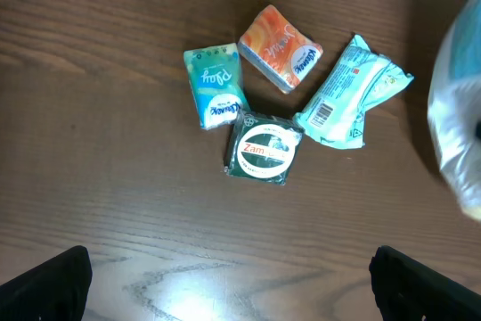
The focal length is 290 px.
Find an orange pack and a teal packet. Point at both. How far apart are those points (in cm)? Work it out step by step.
Orange pack: pixel (275, 47), depth ≈ 28.3 cm
Teal packet: pixel (366, 79), depth ≈ 28.9 cm
Offset in the image plane ≈ 9.7 cm
Depth offset = 28.9 - 28.3 = 0.6 cm
Distance = √(offset in the image plane² + depth offset²) = √(9.7² + 0.6²) = 9.7 cm
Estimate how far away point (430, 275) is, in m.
0.072
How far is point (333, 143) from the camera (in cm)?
29.9
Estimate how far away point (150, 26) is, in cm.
29.9
